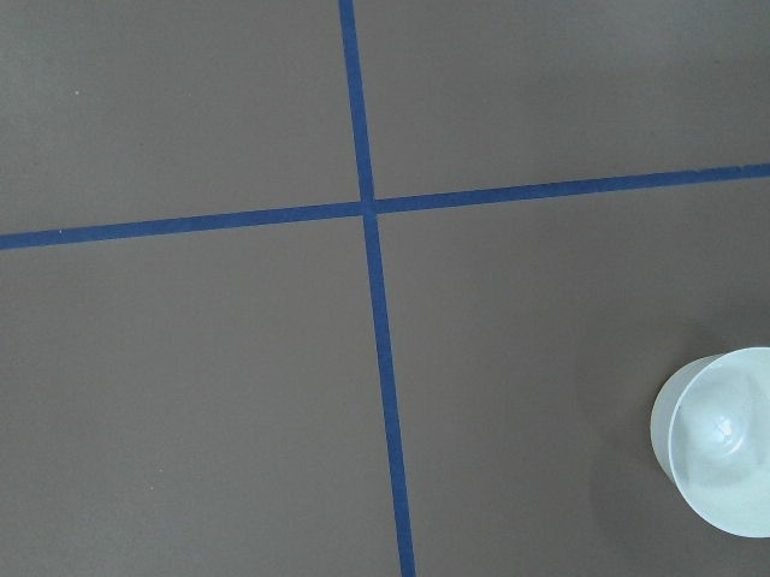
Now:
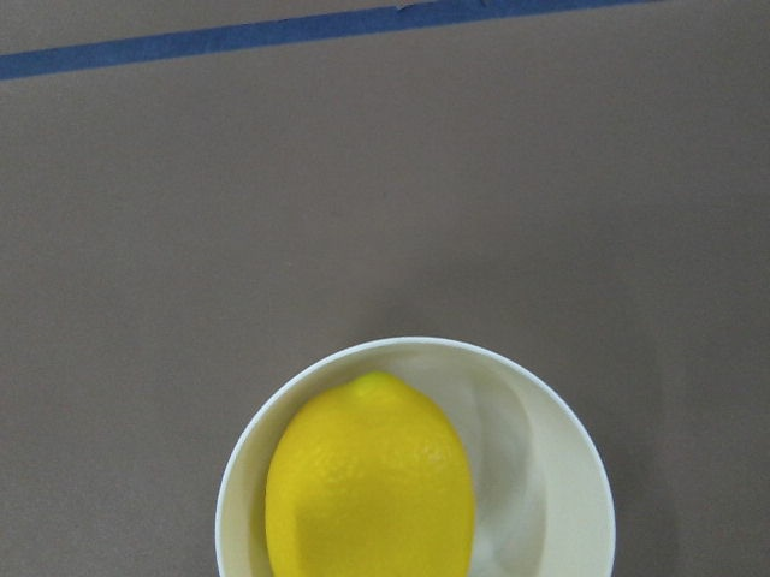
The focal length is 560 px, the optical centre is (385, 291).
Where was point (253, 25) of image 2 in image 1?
[635, 176]
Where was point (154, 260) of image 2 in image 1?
[579, 306]
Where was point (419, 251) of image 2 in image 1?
[722, 301]
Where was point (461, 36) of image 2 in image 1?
[744, 186]
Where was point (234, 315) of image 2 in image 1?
[623, 337]
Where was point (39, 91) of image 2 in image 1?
[514, 209]
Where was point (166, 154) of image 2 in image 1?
[587, 246]
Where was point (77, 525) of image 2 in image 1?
[534, 458]
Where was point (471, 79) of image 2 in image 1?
[749, 209]
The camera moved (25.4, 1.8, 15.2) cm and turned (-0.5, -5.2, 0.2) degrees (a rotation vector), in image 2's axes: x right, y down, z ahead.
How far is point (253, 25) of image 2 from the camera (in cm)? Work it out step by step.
In image 1: (635, 176)
Lens distortion: small
With the camera's turn undone = (635, 176) rotated by (0.5, 5.2, -0.2) degrees = (699, 164)
Shift in x = 699 - 253 = 446 px
Pixels from centre = 699 - 385 = 314 px
Depth = (focal length · move right - pixels from centre · move ahead) / shift = (560 · 25.4 - 314 · 15.2) / 446 = (14224 - 4772.8) / 446 = 9451.2 / 446 = 21.2 cm
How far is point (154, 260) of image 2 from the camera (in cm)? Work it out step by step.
In image 1: (579, 306)
Lens distortion: small
With the camera's turn undone = (579, 306) rotated by (0.5, 5.2, -0.2) degrees = (638, 301)
Shift in x = 638 - 154 = 484 px
Pixels from centre = 638 - 385 = 253 px
Depth = (focal length · move right - pixels from centre · move ahead) / shift = (560 · 25.4 - 253 · 15.2) / 484 = (14224 - 3845.6) / 484 = 10378.4 / 484 = 21.4 cm
